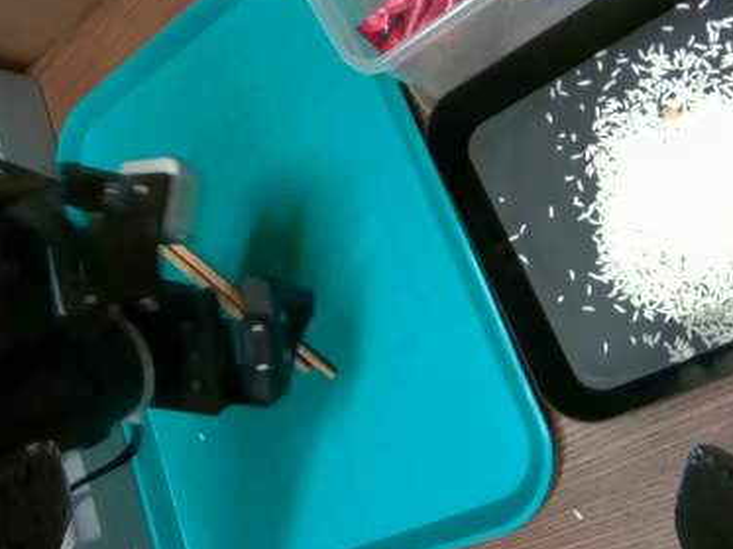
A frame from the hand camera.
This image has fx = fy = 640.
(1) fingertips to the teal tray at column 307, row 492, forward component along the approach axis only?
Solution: 239 millimeters
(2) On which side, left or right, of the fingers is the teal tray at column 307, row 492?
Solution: Left
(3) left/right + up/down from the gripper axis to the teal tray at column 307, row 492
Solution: 42 millimeters left, 250 millimeters down
